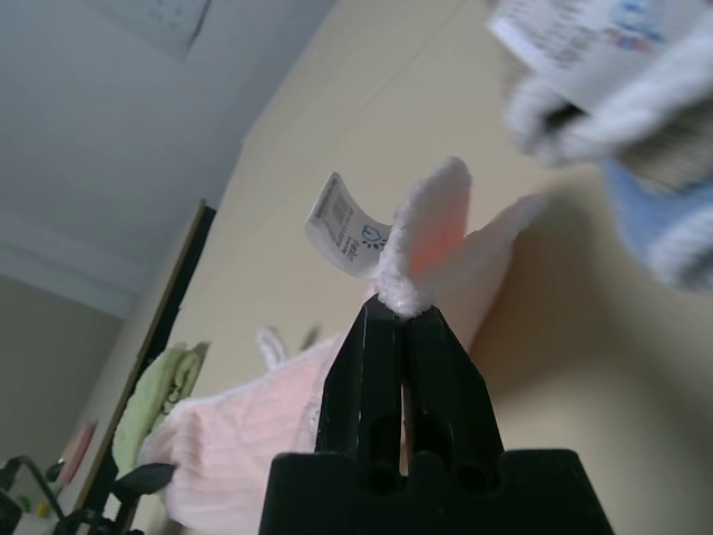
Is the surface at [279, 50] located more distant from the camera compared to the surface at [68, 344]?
No
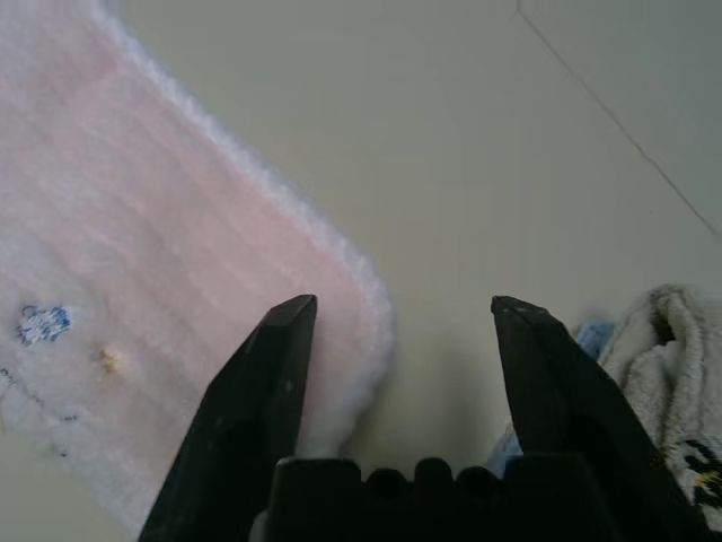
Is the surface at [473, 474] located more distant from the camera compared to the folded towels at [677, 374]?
No
